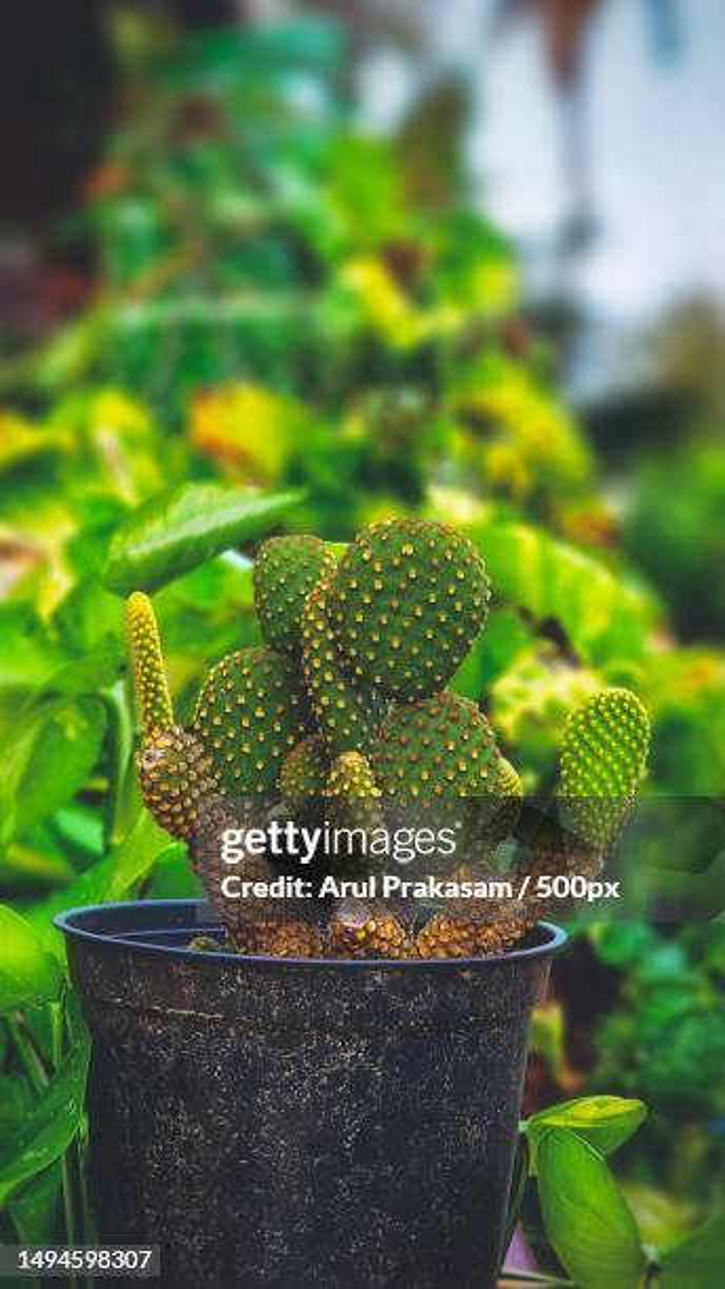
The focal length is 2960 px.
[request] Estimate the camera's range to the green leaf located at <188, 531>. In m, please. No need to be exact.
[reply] ~1.00 m.
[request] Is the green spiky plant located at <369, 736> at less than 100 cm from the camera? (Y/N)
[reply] Y.
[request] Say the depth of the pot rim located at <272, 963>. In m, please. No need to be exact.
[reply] ~0.83 m.
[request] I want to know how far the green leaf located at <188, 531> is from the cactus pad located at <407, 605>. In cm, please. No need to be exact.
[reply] ~17 cm.
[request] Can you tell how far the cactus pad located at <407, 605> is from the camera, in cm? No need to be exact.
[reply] ~85 cm.
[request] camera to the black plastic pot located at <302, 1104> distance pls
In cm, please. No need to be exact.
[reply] ~84 cm.
